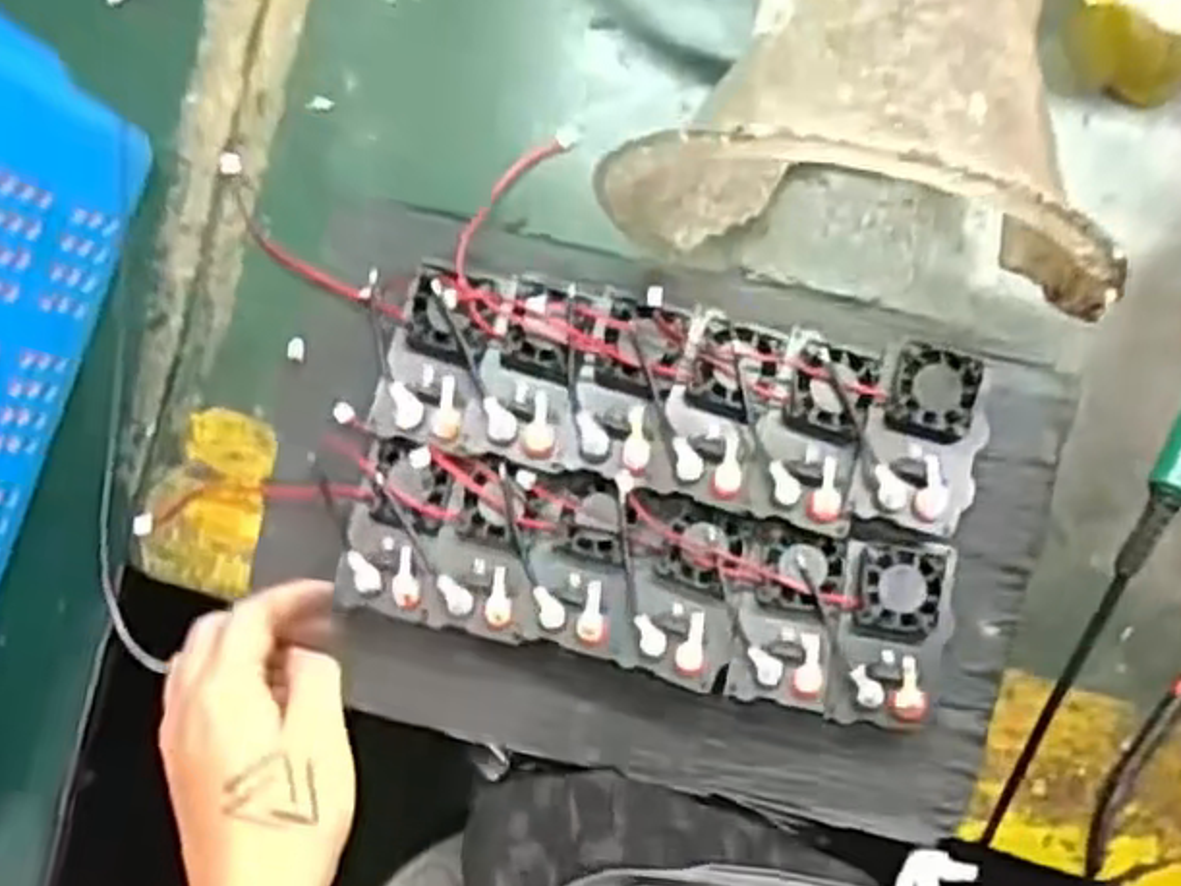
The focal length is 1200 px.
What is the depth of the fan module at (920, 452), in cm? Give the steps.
Edge pixels: (946, 347), (907, 530)
Actual size ≈ 9.0 cm
Size in pixels = √((946 − 907)² + (530 − 347)²) = 187 px
Depth = focal length × actual size ÷ size in pixels = 1200 × 9.0 ÷ 187 = 57.8 cm
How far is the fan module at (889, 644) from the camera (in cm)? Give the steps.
Edge pixels: (900, 540), (886, 727)
Actual size ≈ 9.3 cm
Size in pixels = √((900 − 886)² + (727 − 540)²) = 188 px
Depth = focal length × actual size ÷ size in pixels = 1200 × 9.3 ÷ 188 = 59.4 cm
